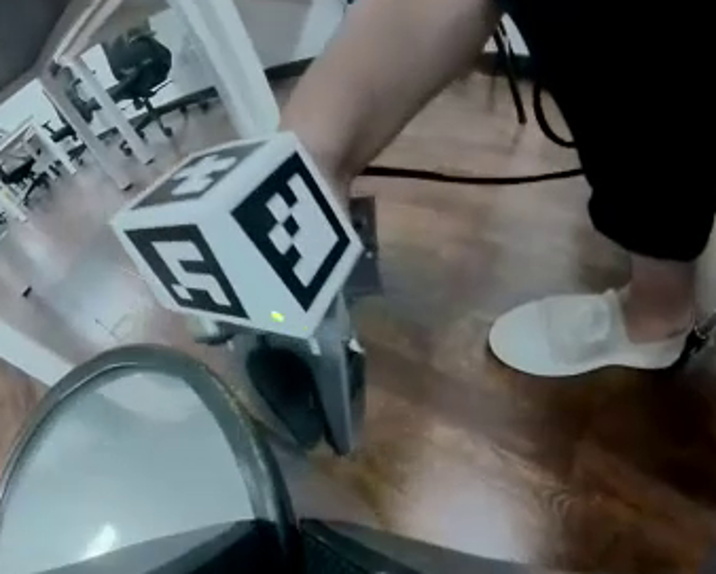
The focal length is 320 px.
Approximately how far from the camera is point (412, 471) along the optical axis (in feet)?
1.012

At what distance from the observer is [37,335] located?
0.632 meters

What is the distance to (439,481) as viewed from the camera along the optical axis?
29.9 cm

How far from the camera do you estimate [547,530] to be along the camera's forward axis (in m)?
0.253

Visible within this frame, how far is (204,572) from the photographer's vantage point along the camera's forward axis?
0.051 meters

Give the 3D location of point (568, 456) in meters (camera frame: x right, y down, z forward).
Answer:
(0.242, 0.168, 0.302)

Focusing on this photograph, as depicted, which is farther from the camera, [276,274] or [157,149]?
[157,149]

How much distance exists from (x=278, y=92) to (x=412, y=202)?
1.039 m

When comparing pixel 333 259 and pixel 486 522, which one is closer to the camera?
pixel 333 259

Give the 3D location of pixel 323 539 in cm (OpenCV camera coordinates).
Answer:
(-0.7, 7.4, 7.5)

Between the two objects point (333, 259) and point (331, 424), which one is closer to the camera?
point (333, 259)

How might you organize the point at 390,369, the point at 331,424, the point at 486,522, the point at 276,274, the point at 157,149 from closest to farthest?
the point at 276,274
the point at 331,424
the point at 486,522
the point at 390,369
the point at 157,149

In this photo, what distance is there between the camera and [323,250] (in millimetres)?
138

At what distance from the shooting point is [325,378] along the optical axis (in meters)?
0.177

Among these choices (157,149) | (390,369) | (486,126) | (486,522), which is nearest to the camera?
(486,522)

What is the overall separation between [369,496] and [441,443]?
0.324 feet

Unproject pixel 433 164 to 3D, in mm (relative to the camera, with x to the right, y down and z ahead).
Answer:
(140, -227, 608)

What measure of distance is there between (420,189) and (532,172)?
202 mm

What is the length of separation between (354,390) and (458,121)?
0.731 meters

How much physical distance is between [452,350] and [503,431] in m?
0.113

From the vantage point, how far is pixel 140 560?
0.045 meters

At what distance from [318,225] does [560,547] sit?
37.3cm

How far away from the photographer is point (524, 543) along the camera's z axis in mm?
246
